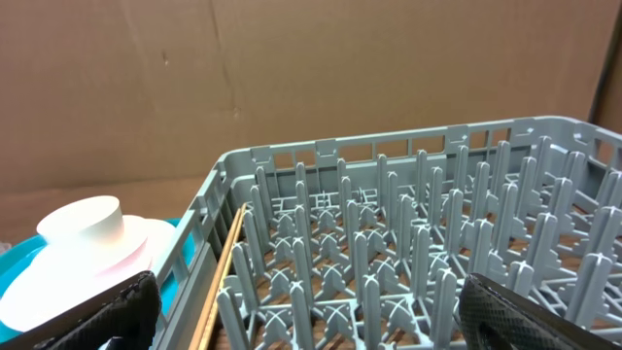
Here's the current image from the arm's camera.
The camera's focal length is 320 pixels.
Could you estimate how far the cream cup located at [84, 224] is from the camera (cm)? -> around 32.4cm
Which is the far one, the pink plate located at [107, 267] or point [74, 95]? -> point [74, 95]
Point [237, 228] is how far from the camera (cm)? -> around 40.9cm
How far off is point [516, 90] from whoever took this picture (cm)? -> around 56.9cm
